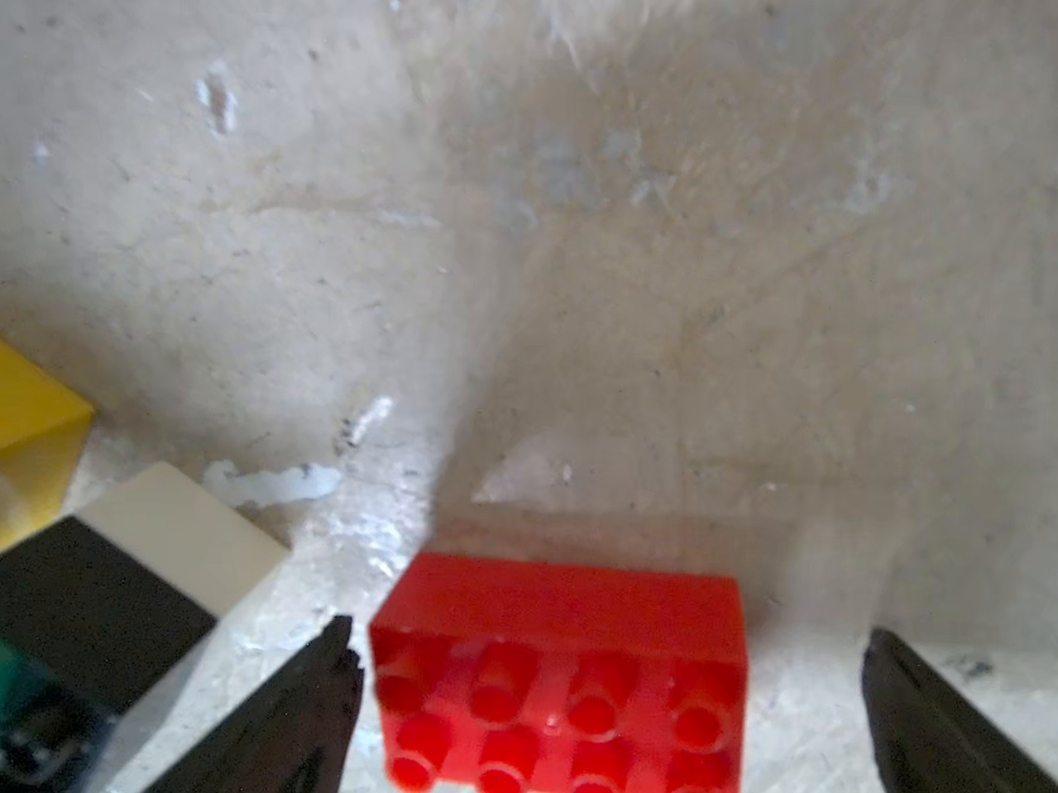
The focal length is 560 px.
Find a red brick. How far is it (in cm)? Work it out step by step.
Pixel: (563, 671)
Edges: (374, 677), (746, 708)
Apparent size = √((746 − 374)² + (708 − 677)²) = 373 px
Physical size ≈ 6.2 cm
Depth = focal length × physical size / apparent size = 560 × 6.2 / 373 = 9.3 cm
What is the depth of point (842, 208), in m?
0.085
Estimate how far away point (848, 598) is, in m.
0.103
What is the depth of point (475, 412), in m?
0.103
